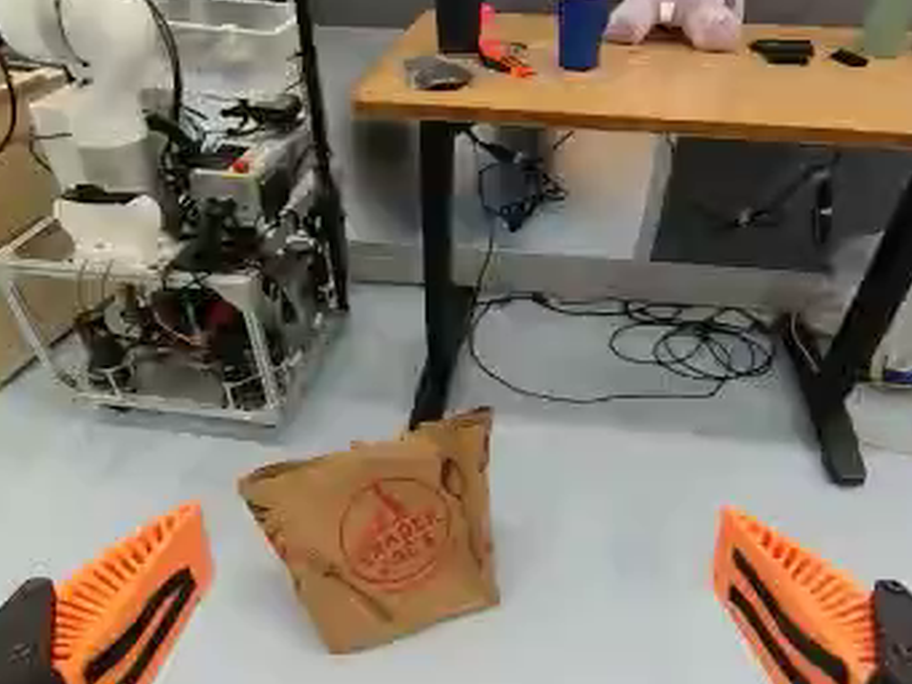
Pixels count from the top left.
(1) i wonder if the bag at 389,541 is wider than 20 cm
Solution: yes
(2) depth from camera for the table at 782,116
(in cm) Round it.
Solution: 87 cm
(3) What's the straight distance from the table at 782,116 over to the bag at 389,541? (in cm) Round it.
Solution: 82 cm
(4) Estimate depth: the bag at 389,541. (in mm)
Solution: 975 mm
